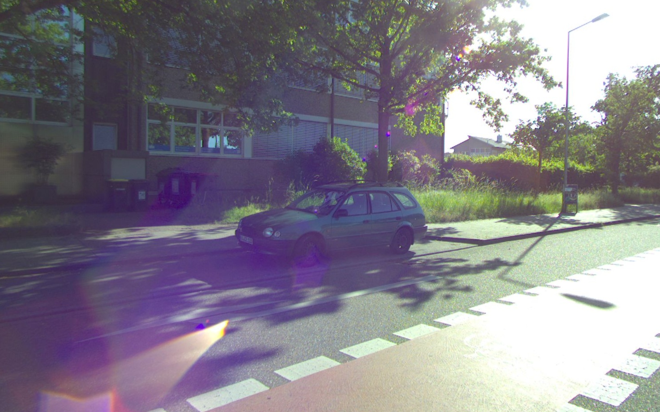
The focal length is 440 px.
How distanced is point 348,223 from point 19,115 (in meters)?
15.8

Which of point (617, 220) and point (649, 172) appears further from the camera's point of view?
point (649, 172)

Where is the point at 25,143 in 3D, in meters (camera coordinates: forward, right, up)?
(15.96, -10.92, 2.18)

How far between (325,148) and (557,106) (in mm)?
14481

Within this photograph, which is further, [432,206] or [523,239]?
[432,206]

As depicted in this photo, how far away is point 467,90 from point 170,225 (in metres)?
13.0

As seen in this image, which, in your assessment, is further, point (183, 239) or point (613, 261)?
point (183, 239)

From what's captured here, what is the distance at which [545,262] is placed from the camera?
330 inches

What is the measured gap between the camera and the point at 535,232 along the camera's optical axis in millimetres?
12690

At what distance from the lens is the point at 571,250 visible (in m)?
9.78

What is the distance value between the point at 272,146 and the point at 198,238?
45.3ft

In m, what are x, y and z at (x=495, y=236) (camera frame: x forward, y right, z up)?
(11.44, 4.26, -0.74)

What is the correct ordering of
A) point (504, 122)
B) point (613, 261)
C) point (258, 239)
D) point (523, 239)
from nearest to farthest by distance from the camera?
1. point (258, 239)
2. point (613, 261)
3. point (523, 239)
4. point (504, 122)

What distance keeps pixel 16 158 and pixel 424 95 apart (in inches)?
588

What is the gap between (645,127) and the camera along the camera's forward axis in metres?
31.0

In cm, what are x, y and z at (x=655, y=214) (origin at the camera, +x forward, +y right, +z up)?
(2004, 1480, -36)

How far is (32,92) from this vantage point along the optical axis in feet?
53.2

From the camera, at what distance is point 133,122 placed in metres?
18.4

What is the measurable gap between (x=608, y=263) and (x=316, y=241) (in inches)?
214

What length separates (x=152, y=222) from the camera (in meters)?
11.8

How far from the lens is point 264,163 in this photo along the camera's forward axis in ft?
74.0

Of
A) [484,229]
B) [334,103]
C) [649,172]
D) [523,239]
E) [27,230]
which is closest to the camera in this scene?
[27,230]

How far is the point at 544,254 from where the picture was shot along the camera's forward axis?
30.6 ft
